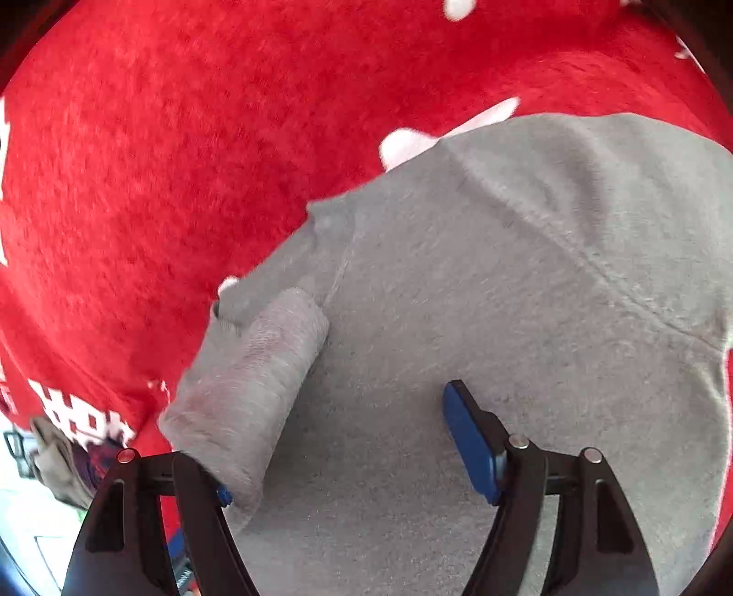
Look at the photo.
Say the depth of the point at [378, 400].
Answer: 5.5 inches
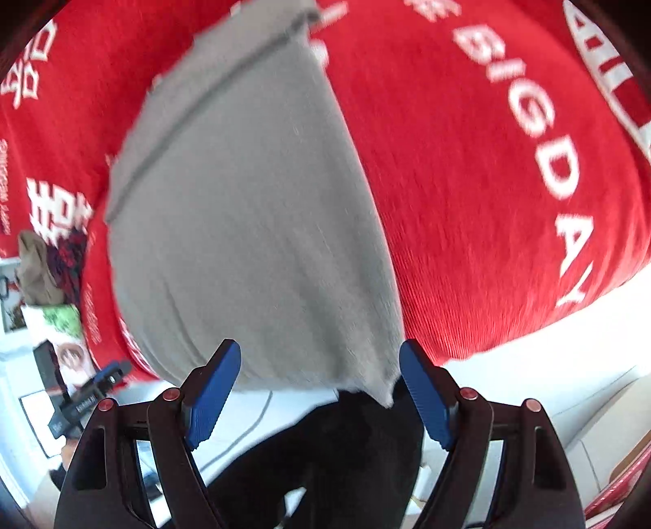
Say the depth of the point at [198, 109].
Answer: 7.0 inches
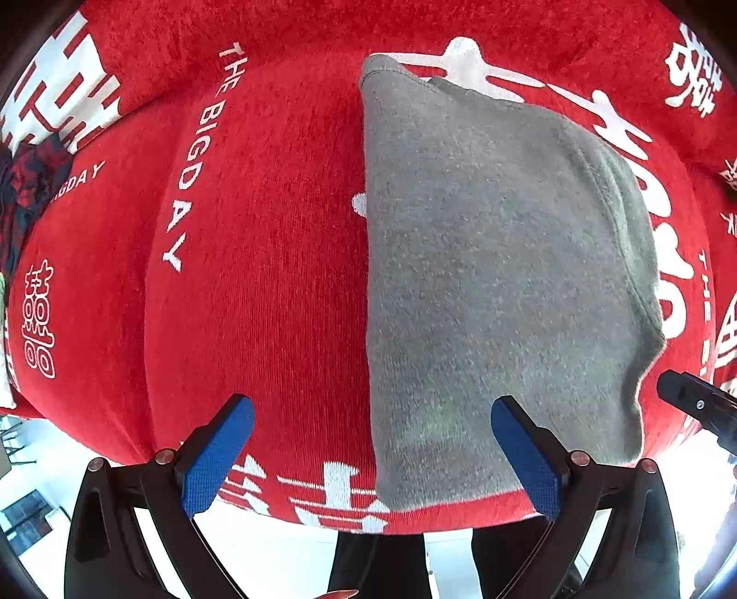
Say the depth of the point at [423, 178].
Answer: 5.3 inches
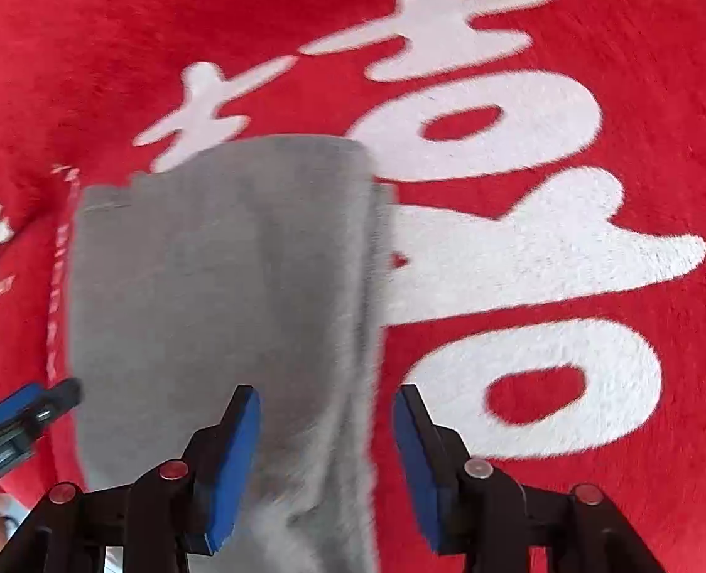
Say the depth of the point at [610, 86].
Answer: 6.3 inches
